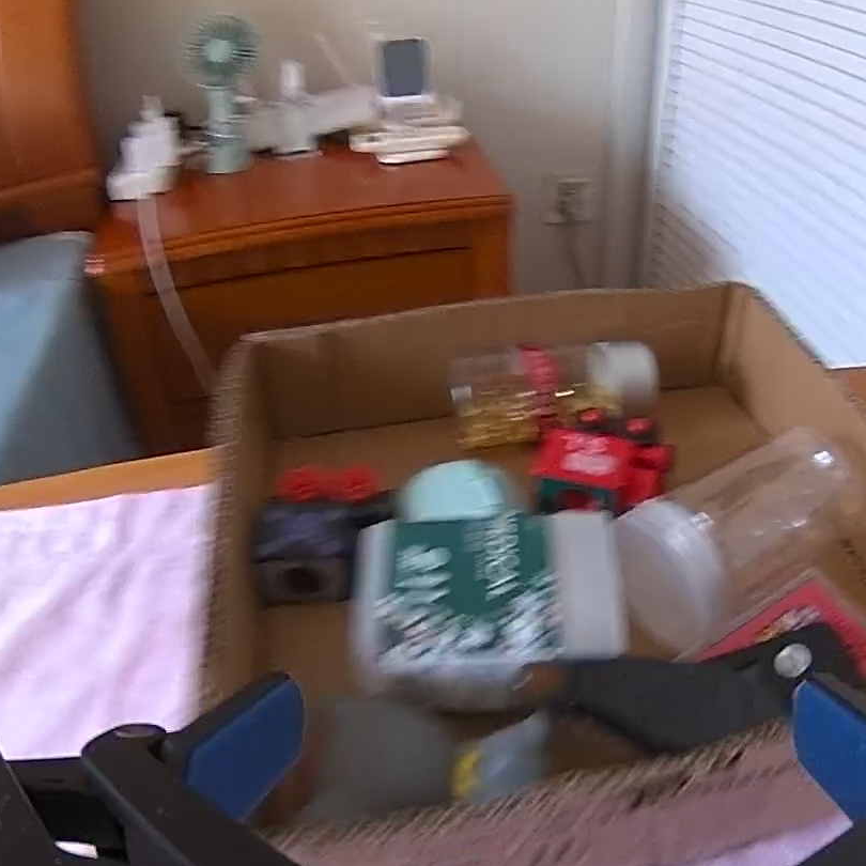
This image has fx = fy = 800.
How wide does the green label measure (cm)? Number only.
5.7

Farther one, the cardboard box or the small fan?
small fan

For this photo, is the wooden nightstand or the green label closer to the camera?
green label

